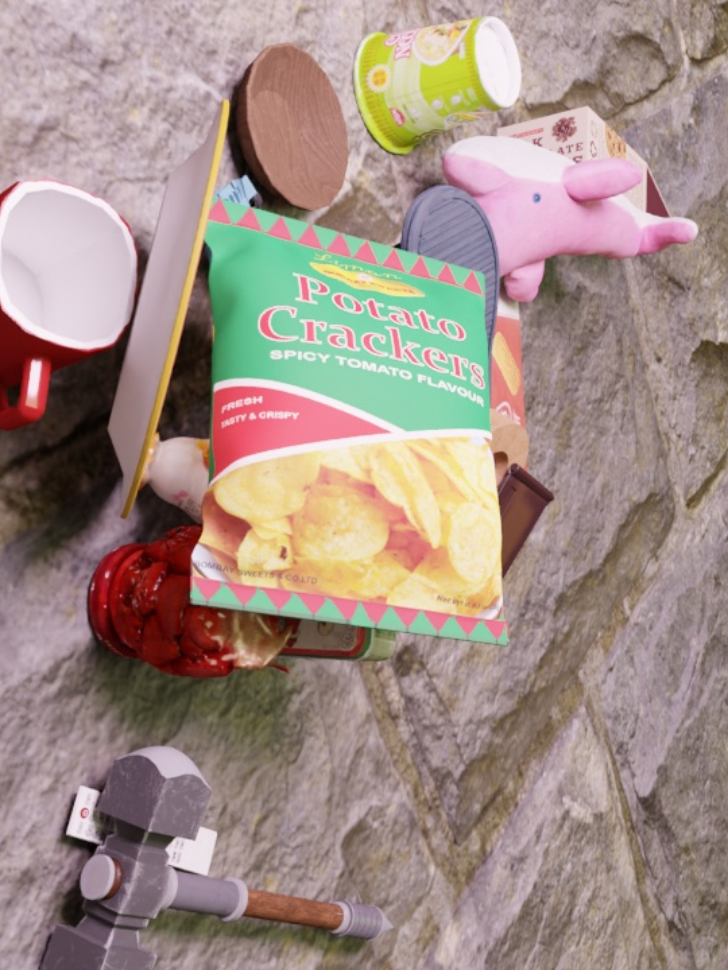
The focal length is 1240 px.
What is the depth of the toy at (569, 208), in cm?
107.4
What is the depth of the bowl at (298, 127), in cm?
88.4
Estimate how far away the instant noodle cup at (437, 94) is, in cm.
99.3
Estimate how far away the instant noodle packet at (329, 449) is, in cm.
72.4
